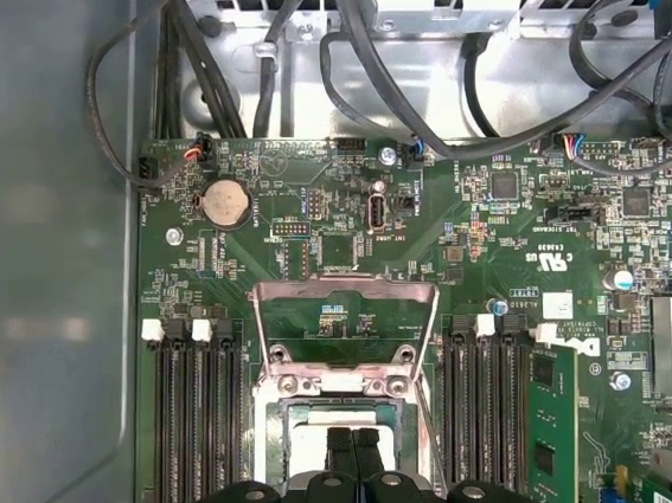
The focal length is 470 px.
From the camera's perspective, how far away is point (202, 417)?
0.653 feet

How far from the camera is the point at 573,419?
0.557ft

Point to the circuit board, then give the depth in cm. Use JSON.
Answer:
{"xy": [307, 230], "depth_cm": 20.9}

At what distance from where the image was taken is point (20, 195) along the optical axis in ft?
0.436

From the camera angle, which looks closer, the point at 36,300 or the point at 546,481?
the point at 36,300

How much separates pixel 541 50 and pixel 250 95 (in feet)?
0.469

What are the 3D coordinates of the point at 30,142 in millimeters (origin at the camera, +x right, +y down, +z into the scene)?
(-91, -32, 138)

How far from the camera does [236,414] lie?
20.0cm

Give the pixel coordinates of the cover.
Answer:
(347, 289)

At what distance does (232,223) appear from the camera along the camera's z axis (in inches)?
7.99

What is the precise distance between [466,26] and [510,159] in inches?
3.39

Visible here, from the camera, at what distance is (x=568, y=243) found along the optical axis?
0.684ft

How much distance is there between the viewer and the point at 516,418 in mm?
198

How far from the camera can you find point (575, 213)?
202 mm

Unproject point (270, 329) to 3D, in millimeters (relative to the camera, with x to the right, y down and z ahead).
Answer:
(-29, 34, 205)

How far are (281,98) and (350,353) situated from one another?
0.412ft

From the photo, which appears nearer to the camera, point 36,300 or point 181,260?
point 36,300

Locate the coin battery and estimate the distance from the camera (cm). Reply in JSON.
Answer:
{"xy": [225, 200], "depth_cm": 20.4}

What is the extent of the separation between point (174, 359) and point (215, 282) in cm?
3.8

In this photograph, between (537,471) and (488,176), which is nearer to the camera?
(537,471)
